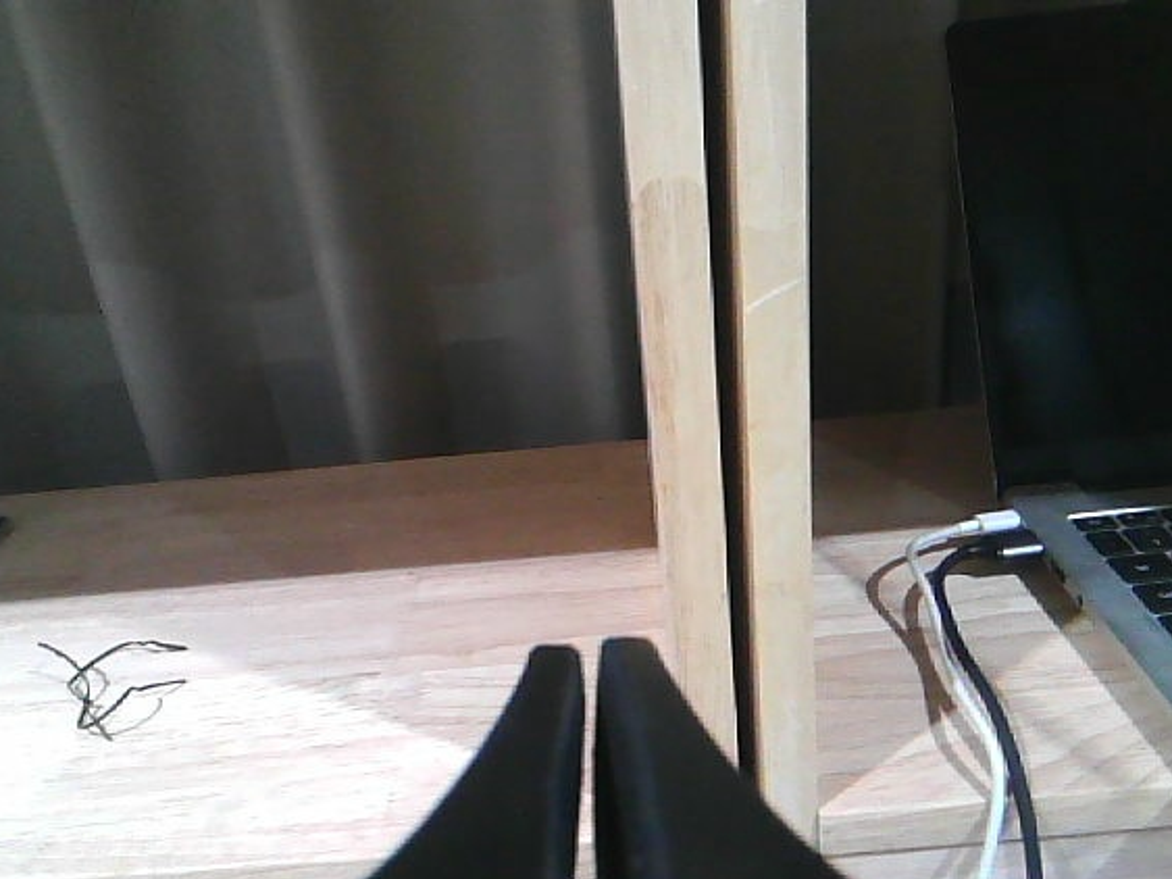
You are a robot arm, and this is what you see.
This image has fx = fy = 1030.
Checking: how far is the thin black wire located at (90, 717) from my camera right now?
Measured from the camera, the thin black wire located at (90, 717) is 0.411m away.
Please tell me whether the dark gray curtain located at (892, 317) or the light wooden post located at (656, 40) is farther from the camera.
Ranking the dark gray curtain located at (892, 317) and the light wooden post located at (656, 40) by depth, the farther comes out as the dark gray curtain.
